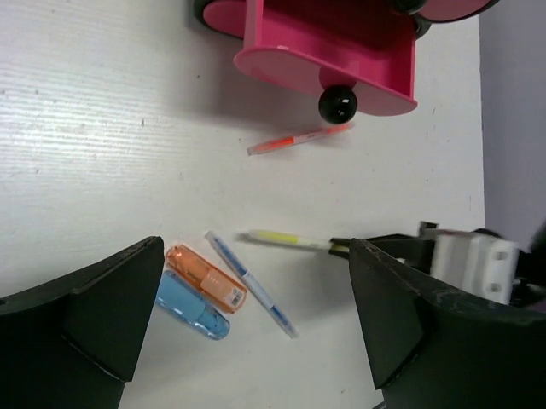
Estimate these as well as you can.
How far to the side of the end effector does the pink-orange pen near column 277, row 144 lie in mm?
right by 15 millimeters
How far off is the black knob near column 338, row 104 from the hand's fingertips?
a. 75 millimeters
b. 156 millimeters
b
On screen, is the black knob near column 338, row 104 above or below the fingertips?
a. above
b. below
a
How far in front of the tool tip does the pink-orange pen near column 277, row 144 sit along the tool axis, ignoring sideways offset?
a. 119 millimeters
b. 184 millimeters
b
